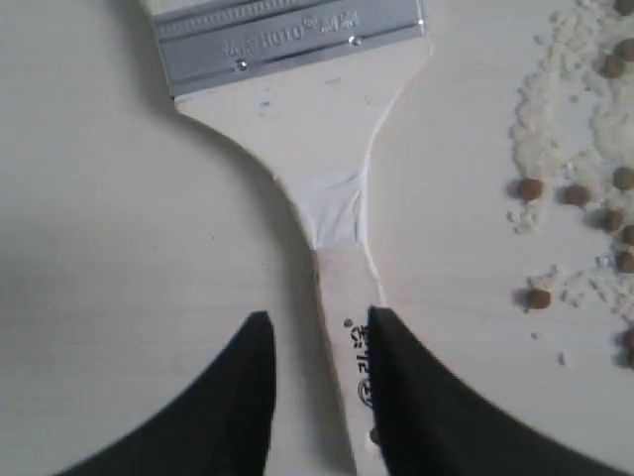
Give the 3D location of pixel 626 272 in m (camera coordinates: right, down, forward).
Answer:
(0.117, 0.021, 0.185)

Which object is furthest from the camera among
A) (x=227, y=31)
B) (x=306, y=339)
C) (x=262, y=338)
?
(x=306, y=339)

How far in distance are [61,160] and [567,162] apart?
188mm

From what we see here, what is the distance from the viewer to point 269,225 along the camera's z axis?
18.7 cm

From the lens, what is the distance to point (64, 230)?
18.9 cm

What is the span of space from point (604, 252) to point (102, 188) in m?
0.191

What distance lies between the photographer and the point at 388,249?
0.187 m

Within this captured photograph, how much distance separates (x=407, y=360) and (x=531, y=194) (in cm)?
11.6

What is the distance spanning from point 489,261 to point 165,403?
0.139 meters

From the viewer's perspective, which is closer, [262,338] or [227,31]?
[262,338]

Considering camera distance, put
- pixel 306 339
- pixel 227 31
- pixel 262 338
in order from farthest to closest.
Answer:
pixel 306 339
pixel 227 31
pixel 262 338

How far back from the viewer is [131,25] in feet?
0.588

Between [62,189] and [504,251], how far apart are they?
16.9 cm

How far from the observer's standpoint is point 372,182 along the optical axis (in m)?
0.184

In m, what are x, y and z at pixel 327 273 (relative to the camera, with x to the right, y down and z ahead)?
(0.005, 0.021, 0.178)

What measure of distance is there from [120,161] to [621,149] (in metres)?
0.186

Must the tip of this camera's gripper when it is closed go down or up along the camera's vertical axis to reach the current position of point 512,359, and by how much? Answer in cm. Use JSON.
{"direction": "down", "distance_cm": 2.4}

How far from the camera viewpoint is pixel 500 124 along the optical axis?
0.180m

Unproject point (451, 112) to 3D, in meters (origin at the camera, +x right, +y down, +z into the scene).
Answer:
(0.050, -0.038, 0.180)

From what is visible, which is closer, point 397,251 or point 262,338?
point 262,338

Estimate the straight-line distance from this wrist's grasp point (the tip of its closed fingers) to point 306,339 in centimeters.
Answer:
7.5

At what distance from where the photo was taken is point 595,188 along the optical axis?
18.2 cm

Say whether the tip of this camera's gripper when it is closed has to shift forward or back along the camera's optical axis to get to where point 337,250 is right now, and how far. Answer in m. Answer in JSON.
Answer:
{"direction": "forward", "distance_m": 0.057}

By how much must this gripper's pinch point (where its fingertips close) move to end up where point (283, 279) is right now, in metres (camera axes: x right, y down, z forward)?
(-0.014, -0.007, 0.070)

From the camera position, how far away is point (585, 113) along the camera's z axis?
179 mm

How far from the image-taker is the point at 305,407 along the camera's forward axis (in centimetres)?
19.6

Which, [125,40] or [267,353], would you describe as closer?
[267,353]
